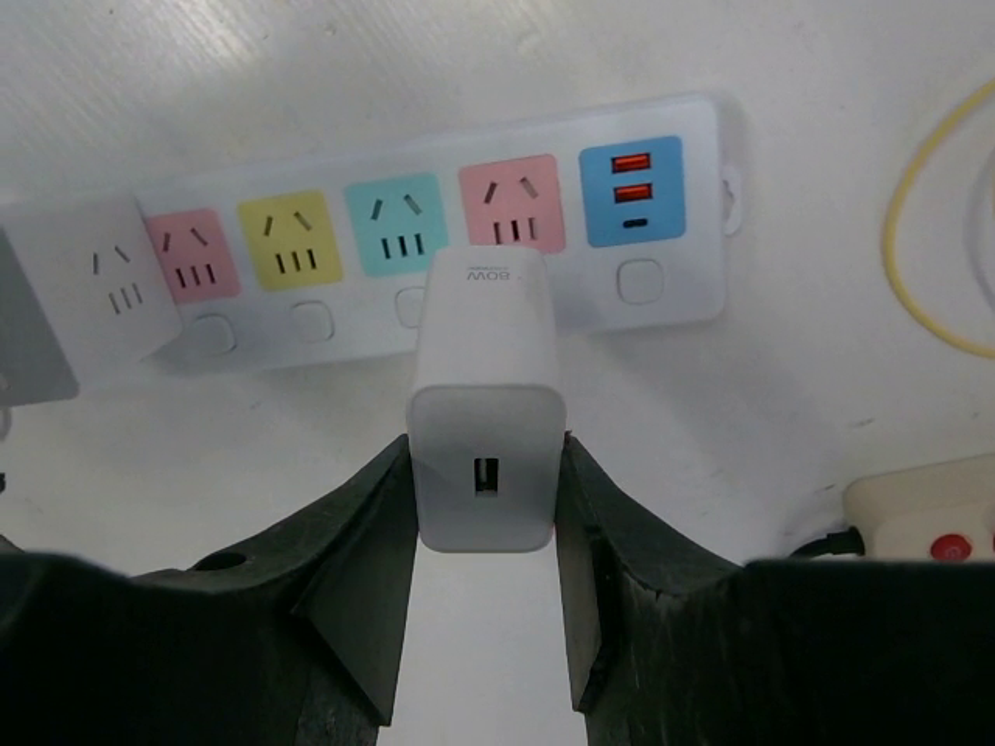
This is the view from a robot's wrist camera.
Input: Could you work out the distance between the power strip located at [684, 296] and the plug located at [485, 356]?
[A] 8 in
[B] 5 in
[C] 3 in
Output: B
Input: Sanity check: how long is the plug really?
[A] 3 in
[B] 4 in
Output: A
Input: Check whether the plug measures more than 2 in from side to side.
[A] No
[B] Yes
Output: A
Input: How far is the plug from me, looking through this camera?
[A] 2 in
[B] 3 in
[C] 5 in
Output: C
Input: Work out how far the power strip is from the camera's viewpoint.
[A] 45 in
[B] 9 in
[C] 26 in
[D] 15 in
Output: B
